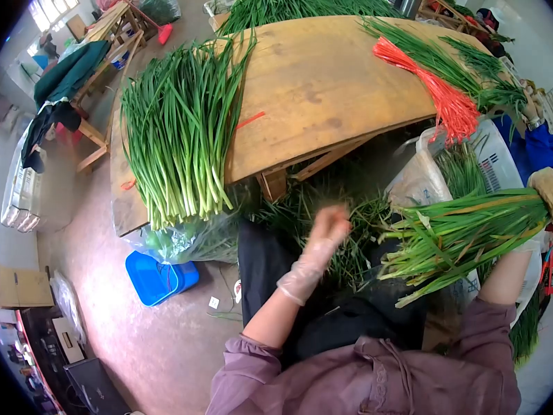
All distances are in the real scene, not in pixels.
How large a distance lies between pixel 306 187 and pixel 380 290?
1.254 ft

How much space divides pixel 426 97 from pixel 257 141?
0.43m

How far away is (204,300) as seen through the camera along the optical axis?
0.86 metres

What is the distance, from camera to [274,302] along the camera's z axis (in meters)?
0.32

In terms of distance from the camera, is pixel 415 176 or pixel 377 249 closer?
pixel 415 176

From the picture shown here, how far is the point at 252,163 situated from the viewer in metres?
0.35

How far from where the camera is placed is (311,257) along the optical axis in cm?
33.4

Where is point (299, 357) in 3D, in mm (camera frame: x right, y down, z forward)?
(37, 274, 318)

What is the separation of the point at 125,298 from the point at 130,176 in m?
0.93

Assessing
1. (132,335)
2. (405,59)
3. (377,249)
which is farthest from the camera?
(132,335)

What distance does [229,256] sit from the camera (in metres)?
0.71

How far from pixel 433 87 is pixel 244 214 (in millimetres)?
669

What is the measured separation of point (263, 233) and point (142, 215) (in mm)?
298

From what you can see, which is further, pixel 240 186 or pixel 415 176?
pixel 240 186

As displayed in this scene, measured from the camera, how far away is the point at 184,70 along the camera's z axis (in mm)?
389

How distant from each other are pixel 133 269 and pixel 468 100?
51.65 inches

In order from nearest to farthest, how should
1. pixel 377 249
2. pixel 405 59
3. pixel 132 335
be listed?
1. pixel 405 59
2. pixel 377 249
3. pixel 132 335

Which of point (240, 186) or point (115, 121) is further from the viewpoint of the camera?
point (240, 186)

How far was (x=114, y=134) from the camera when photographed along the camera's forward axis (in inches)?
15.51

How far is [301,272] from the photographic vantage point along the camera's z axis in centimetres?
33.4

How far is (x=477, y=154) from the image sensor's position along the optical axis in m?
0.52

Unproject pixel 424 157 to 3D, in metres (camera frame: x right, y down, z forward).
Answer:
(0.331, -0.110, 0.382)

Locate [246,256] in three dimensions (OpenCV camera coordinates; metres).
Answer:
(-0.073, 0.119, 0.500)
